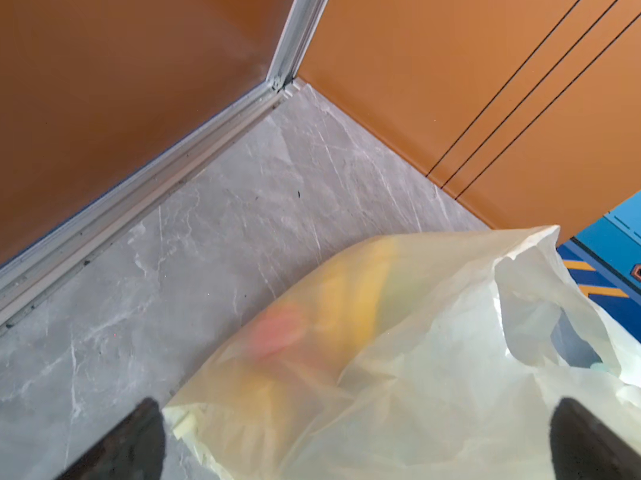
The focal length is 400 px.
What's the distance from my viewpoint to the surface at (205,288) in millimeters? 476
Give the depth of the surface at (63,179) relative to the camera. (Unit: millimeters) 432
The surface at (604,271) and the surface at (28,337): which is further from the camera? surface at (604,271)
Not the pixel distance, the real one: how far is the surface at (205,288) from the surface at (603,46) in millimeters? 616
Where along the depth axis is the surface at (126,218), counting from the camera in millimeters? 485
